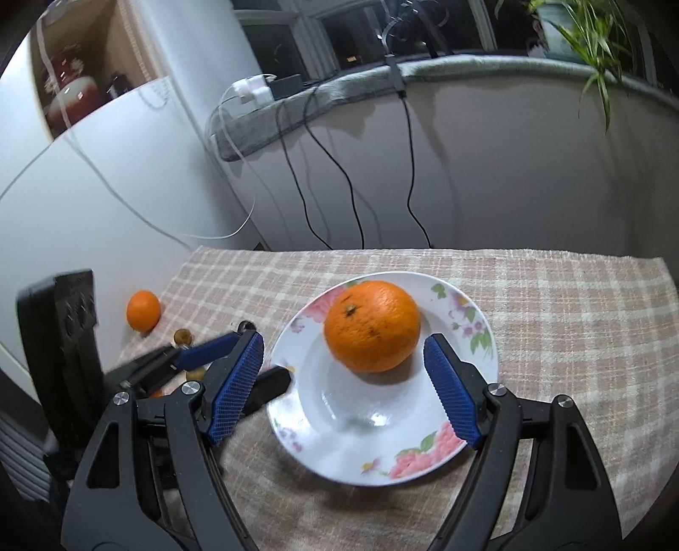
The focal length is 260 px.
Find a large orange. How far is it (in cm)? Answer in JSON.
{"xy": [372, 325], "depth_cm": 16.7}
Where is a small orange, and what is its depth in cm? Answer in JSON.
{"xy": [143, 310], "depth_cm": 34.1}
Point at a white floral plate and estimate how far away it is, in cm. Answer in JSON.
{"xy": [361, 428], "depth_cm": 16.7}
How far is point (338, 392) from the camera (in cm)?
19.6
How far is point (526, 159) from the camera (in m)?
0.299
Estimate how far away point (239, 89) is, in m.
0.373
